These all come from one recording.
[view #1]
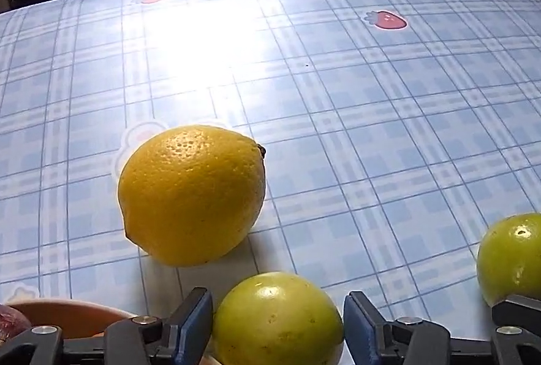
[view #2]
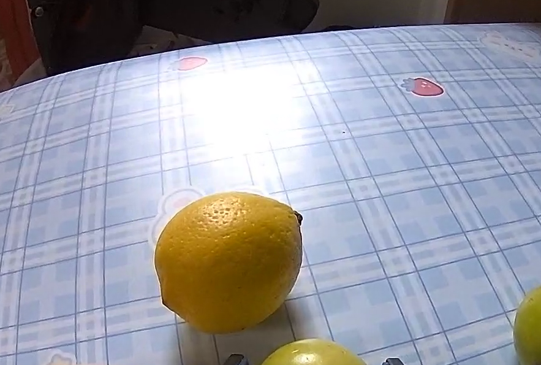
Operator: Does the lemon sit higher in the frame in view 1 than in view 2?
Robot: Yes
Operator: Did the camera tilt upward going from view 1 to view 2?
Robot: Yes
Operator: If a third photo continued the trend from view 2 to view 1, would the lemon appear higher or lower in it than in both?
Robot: Higher
